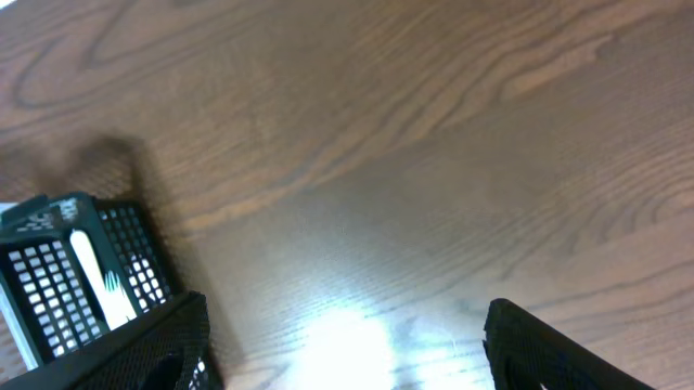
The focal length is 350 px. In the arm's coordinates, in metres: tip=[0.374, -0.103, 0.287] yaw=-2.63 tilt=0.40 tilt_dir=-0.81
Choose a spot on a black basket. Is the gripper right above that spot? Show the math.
Black basket: pixel (56, 320)
Going straight down, the gripper lands at: (372, 213)
Offset right in the picture ≈ -0.341 m
Offset up in the picture ≈ -0.119 m
Picture right, in the arm's axes = (cos(yaw), sin(yaw)) = (cos(-2.63), sin(-2.63)) = (-0.872, -0.490)
Picture up, in the arm's axes = (-sin(yaw), cos(yaw)) = (0.490, -0.872)
Move = offset right · picture right + offset up · picture up = -0.341 · (-0.872, -0.490) + (-0.119) · (0.490, -0.872) = (0.239, 0.271) m
Goal = tip + move = (0.374, -0.103) + (0.239, 0.271) = (0.613, 0.168) m
Distance to move = √(0.239² + 0.271²) = 0.361 m
Lined up (within 0.02 m)? 0.361 ≥ 0.02, so no
